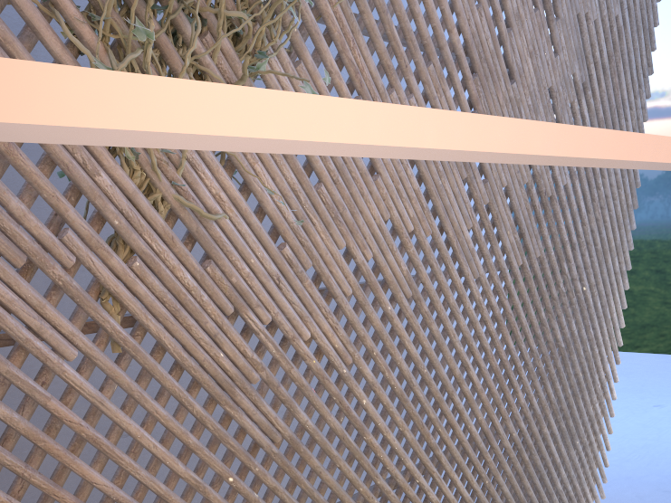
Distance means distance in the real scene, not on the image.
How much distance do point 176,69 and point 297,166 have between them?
1.52 ft

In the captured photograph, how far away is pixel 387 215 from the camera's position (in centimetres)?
270

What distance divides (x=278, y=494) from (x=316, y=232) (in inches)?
30.7

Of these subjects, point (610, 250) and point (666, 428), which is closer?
point (610, 250)

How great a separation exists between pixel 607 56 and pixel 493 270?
144 cm

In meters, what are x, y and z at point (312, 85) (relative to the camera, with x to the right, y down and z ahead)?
(-0.07, -0.42, 2.39)

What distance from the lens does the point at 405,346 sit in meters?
2.83

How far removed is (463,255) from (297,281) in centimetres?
103

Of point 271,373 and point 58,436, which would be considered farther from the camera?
point 58,436

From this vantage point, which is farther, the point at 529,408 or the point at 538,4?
the point at 529,408

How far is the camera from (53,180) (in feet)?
10.6

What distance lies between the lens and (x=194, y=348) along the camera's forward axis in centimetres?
196

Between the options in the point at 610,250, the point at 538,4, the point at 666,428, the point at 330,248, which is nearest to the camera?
the point at 330,248

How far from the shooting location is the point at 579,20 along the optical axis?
158 inches

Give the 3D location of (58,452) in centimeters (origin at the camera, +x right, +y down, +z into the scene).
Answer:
(-62, 42, 160)

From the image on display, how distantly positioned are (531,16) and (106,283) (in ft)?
7.82

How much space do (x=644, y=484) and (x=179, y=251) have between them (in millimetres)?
4860

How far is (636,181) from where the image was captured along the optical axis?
16.0ft

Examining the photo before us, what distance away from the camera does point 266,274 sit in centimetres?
220

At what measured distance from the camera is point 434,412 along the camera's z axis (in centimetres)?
298

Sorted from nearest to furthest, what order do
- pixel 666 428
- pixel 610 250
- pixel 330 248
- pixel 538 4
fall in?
pixel 330 248
pixel 538 4
pixel 610 250
pixel 666 428

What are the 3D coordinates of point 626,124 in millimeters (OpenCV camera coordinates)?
(1548, -611, 4649)

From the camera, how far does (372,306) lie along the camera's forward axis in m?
2.76
